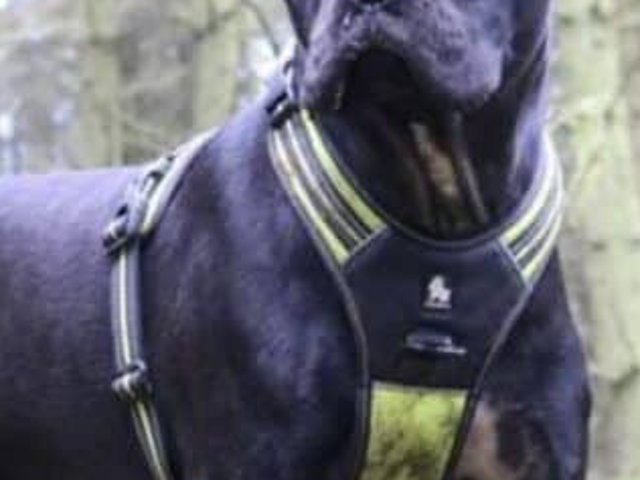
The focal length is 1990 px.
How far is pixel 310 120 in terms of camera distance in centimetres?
362

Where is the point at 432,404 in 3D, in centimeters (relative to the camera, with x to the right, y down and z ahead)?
(19, 28, 342)

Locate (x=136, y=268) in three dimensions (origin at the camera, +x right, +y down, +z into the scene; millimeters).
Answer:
(-370, 57, 4008)

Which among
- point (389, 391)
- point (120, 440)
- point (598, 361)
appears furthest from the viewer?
point (598, 361)

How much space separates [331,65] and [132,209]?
3.12 ft

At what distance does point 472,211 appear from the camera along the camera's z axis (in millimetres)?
3514

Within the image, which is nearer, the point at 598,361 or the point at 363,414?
the point at 363,414

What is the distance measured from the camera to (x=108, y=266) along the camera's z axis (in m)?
4.13

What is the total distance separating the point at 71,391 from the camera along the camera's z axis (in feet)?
13.7

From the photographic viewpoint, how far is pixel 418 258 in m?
3.46

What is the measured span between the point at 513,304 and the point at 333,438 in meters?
0.40

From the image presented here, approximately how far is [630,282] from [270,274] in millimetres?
7883

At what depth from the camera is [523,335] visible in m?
3.55

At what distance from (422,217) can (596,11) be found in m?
7.60

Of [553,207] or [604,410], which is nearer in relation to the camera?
[553,207]

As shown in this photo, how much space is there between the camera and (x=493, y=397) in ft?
11.5

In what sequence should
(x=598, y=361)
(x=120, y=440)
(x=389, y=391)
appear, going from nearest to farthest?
(x=389, y=391), (x=120, y=440), (x=598, y=361)

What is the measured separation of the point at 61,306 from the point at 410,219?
1.03 metres

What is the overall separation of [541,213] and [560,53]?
807 centimetres

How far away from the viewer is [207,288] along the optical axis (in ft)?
12.1

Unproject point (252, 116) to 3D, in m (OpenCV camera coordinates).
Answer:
(-0.13, -0.24, 3.92)

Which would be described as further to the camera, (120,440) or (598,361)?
(598,361)

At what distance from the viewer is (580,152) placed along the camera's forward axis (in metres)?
10.3
